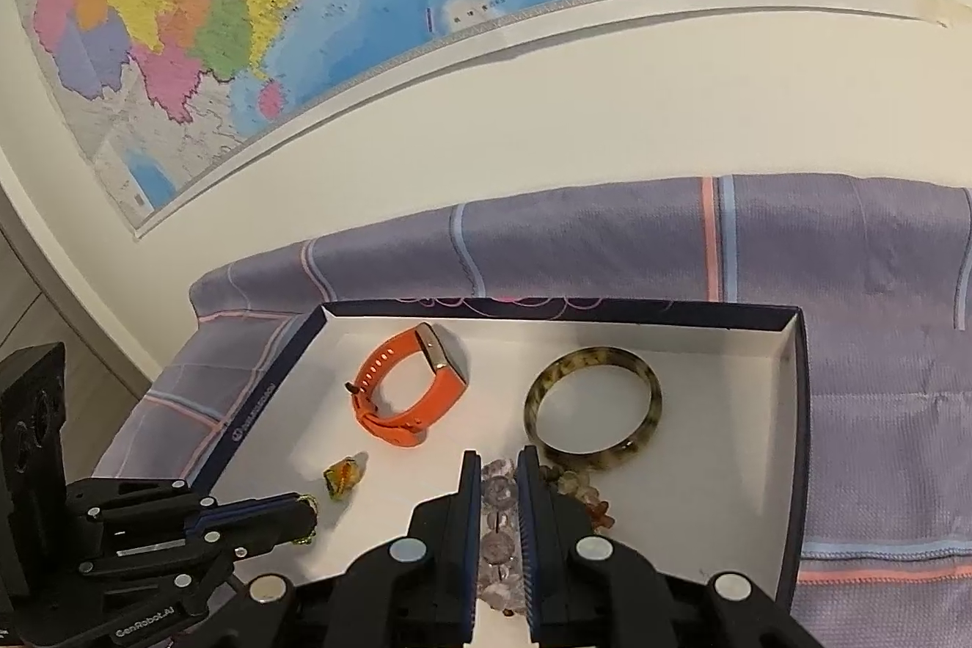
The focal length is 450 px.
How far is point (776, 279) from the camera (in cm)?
21.6
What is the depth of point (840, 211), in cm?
17.6
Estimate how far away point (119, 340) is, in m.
1.059
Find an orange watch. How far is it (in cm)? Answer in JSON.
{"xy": [405, 427], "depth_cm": 21.3}
